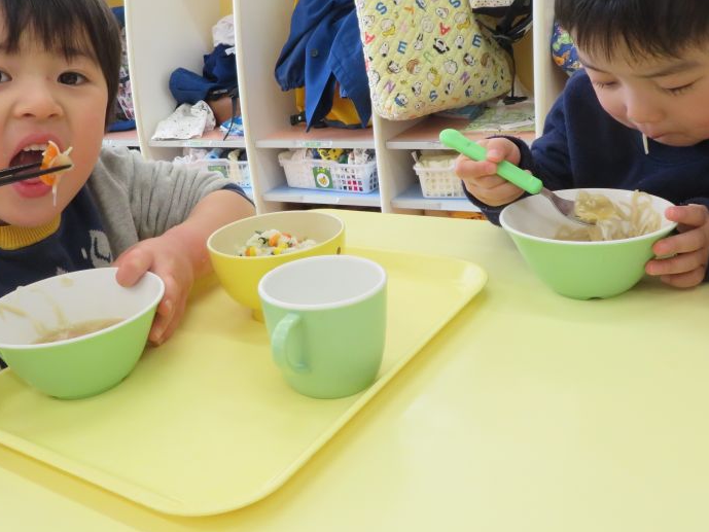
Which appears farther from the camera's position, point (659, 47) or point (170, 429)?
point (659, 47)

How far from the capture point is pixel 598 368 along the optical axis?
59cm

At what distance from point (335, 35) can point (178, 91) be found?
0.82 m

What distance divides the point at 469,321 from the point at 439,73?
148cm

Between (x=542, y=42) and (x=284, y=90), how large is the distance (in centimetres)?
93

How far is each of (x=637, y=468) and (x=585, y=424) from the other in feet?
0.17

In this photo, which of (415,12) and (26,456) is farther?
(415,12)

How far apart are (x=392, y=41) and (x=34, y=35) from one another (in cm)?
134

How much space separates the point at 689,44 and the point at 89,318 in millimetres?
661

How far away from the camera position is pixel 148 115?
2649 mm

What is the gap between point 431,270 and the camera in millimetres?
806

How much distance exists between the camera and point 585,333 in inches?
25.3

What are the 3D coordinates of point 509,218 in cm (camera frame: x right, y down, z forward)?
(17, -5, 79)

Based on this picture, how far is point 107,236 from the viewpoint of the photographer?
0.99 metres

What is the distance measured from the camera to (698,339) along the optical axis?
24.5 inches

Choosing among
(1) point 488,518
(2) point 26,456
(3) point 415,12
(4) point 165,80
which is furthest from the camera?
(4) point 165,80

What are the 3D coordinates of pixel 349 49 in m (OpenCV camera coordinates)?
(-0.02, -0.67, 2.16)

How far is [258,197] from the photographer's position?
2.55 metres

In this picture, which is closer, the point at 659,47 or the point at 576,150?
the point at 659,47

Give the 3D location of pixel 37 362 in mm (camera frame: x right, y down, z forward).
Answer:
(-264, 81, 575)

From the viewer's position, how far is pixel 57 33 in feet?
2.57

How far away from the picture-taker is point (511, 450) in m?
0.49

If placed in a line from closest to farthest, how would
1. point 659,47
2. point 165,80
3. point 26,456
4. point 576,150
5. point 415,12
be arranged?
point 26,456, point 659,47, point 576,150, point 415,12, point 165,80
